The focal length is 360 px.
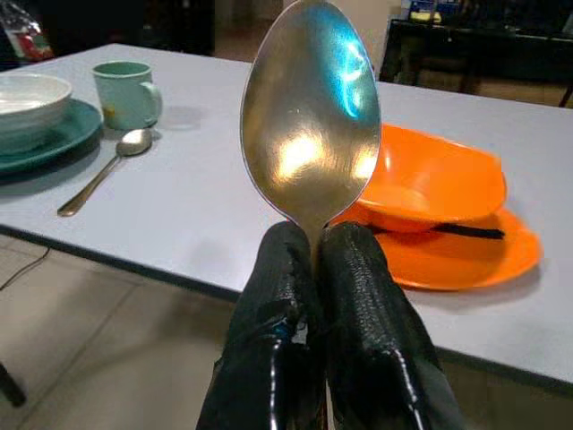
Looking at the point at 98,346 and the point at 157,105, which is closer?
the point at 157,105

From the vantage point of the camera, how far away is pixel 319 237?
0.102 metres

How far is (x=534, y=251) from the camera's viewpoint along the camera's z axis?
321 mm

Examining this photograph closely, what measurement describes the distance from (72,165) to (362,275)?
1.490ft

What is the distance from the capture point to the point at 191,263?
1.008 feet

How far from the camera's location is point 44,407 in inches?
32.71

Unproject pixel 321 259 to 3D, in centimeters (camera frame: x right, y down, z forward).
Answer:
(0.8, 1.1, 8.4)

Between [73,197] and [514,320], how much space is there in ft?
1.379

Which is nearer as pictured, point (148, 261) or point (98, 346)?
point (148, 261)

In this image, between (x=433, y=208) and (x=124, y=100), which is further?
(x=124, y=100)

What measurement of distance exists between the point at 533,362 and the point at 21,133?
51.6 centimetres

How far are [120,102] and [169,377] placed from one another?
69.1 cm

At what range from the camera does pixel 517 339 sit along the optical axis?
0.861ft

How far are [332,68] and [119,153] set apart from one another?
1.316 feet

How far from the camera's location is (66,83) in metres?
0.460

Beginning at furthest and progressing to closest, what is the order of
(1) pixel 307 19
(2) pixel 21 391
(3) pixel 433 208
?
(2) pixel 21 391 → (3) pixel 433 208 → (1) pixel 307 19

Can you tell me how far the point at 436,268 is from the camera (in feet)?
1.009

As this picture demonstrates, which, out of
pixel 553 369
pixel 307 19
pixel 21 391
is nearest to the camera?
pixel 307 19

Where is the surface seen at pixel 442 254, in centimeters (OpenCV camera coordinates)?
(13.9, 3.9, 32.2)

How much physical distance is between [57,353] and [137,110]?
2.505 ft

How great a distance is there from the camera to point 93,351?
36.62 inches

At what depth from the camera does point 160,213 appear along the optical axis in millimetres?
363

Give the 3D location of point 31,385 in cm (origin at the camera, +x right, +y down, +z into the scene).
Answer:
(-60.9, 41.7, 86.4)
